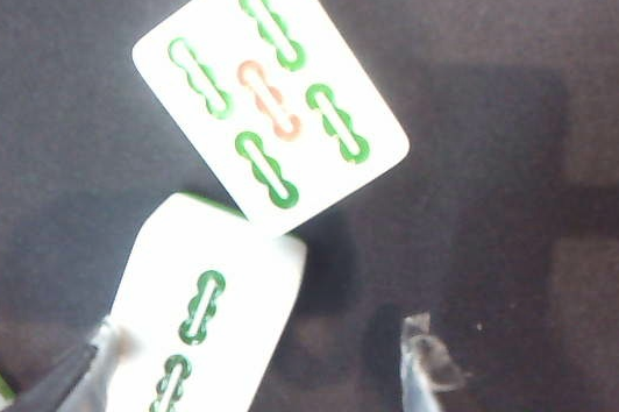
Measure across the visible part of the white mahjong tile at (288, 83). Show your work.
Physical size ≈ 3.3 cm
Edges: (195, 146), (346, 45)
Apparent size = √((346 - 195)² + (146 - 45)²) = 182 px
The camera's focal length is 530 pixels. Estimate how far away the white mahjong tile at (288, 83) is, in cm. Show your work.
Depth = focal length × physical size / apparent size = 530 × 3.3 / 182 = 9.6 cm
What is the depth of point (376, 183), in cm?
11.8
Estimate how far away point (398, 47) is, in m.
0.111
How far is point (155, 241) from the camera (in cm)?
10.2
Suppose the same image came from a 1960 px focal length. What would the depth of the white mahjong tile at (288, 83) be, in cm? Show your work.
Depth = focal length × physical size / apparent size = 1960 × 3.3 / 182 = 35.5 cm
